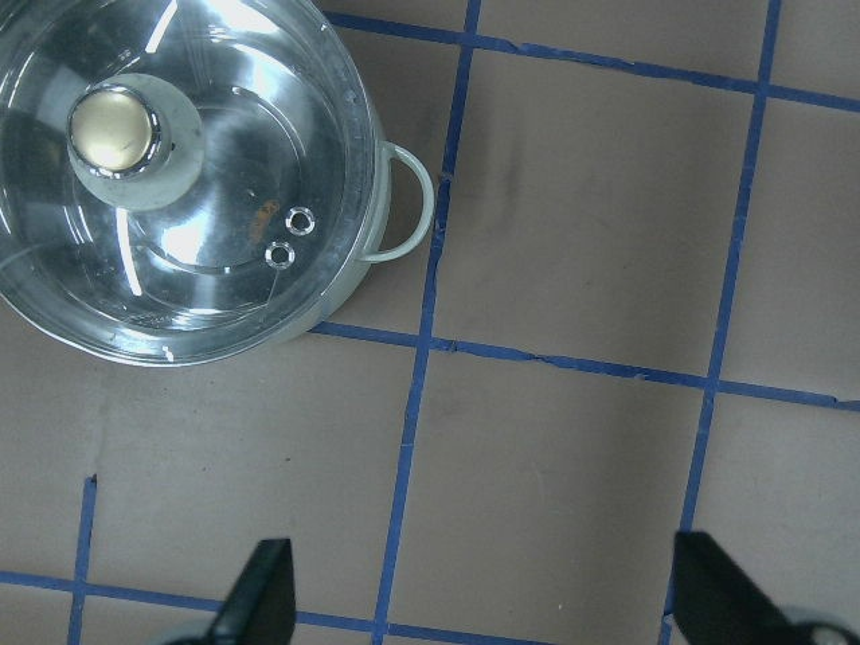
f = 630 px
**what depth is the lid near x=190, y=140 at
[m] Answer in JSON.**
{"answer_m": 0.310}

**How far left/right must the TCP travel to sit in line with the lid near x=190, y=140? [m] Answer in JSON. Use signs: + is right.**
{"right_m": -0.133}

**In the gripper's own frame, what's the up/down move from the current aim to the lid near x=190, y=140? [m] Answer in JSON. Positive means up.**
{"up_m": 0.131}

